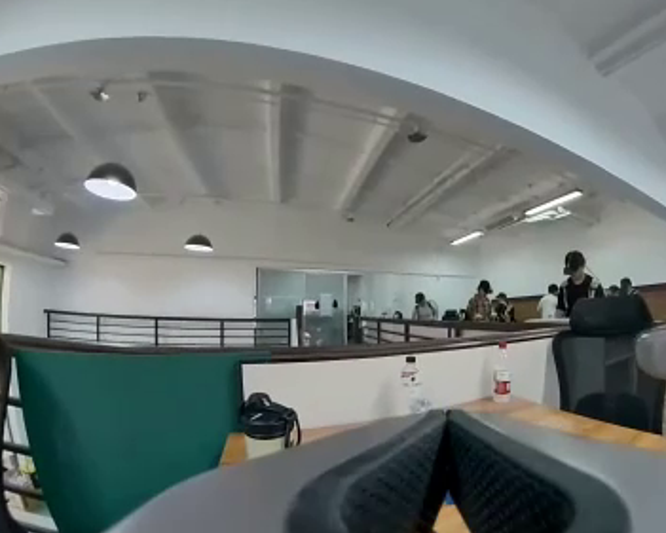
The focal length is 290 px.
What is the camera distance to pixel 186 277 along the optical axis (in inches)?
230.56

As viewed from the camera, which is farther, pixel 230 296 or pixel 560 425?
pixel 230 296

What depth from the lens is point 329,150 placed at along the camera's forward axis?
4.237 meters

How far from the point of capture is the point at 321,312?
19.299 feet

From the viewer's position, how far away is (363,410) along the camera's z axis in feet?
2.767

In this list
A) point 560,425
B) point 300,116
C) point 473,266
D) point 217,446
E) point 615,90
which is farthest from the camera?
point 473,266

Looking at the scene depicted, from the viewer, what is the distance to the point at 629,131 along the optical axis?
61.43 inches

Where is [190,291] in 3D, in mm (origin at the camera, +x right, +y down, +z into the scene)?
(-2831, 464, 5837)

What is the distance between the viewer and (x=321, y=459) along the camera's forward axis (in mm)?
74

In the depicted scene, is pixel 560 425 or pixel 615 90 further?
pixel 615 90

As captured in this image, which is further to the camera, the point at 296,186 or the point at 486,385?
the point at 296,186

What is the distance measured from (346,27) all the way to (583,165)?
5.658ft

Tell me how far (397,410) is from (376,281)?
4.679 meters

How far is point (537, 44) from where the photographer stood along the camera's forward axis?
4.742 ft

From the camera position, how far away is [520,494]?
0.169 feet

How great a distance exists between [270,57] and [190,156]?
13.035ft

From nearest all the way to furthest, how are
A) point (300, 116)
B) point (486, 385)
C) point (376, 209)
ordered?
point (486, 385) < point (300, 116) < point (376, 209)

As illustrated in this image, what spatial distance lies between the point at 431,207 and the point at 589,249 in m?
2.968

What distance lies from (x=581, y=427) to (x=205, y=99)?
430.8 cm

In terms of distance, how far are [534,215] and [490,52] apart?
11.672 feet

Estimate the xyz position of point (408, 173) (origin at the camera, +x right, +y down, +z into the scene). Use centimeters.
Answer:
(116.2, -152.9, 442.9)

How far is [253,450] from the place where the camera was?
0.434 metres

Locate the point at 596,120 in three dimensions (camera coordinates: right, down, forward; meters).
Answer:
(1.949, -1.227, 1.459)
